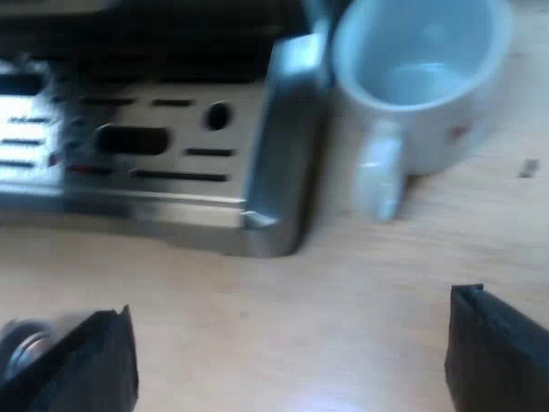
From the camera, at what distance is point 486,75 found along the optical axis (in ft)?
0.88

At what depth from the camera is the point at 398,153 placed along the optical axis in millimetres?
298

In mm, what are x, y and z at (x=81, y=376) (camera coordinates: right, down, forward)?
(-29, 26, 85)

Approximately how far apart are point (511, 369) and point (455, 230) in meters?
0.27

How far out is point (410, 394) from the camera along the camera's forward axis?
324mm

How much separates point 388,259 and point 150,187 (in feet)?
0.51

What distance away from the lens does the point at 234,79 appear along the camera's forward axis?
0.35m

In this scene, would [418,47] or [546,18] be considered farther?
[546,18]

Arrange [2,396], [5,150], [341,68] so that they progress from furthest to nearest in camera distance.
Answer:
1. [5,150]
2. [341,68]
3. [2,396]

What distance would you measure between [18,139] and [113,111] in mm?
74

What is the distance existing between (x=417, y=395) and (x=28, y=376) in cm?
28.3

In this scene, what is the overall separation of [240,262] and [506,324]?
0.971 ft

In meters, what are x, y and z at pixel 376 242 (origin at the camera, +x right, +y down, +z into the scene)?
(0.065, 0.023, 0.356)

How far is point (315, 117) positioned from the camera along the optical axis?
1.151 feet

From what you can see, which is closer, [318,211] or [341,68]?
[341,68]

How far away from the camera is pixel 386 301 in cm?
34.3

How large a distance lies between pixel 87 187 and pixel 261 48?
0.14m

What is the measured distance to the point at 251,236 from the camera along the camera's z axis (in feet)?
1.09

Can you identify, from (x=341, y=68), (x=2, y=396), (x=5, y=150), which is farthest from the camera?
(x=5, y=150)

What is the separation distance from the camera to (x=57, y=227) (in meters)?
0.41

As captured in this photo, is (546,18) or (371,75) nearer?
(371,75)

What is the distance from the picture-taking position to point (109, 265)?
40.8 centimetres

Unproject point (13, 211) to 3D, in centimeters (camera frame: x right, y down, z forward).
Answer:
(-18.1, 0.4, 39.3)
